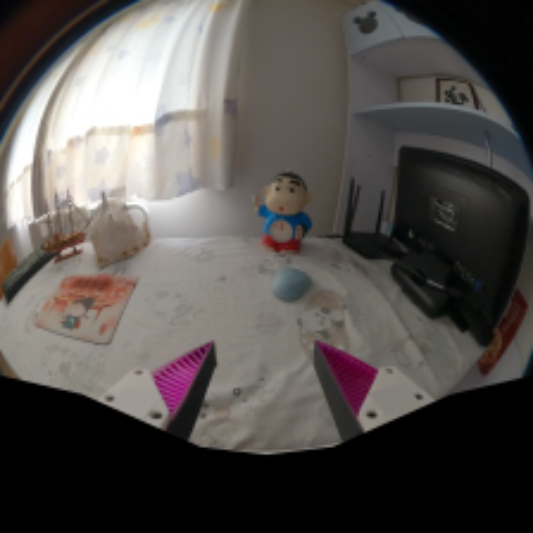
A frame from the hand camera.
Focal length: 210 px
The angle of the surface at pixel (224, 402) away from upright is 90 deg.
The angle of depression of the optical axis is 30 deg.
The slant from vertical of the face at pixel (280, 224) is 3 deg.
